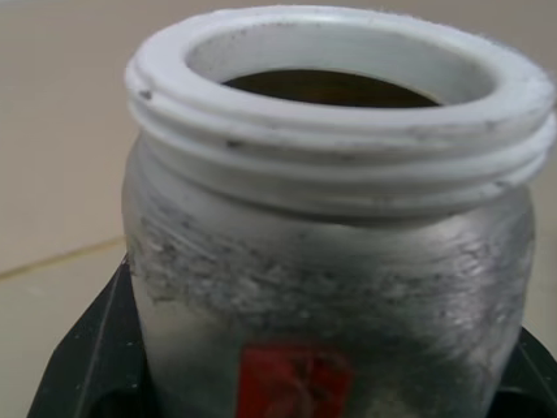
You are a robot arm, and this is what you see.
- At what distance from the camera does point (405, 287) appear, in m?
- Around 0.06 m.
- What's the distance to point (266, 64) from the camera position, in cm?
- Maybe 7 cm.
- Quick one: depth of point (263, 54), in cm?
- 7 cm or so.
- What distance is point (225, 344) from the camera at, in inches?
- It's about 2 in away.
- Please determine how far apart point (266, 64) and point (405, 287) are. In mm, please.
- Best guess: 33 mm.
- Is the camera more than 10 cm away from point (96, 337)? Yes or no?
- no
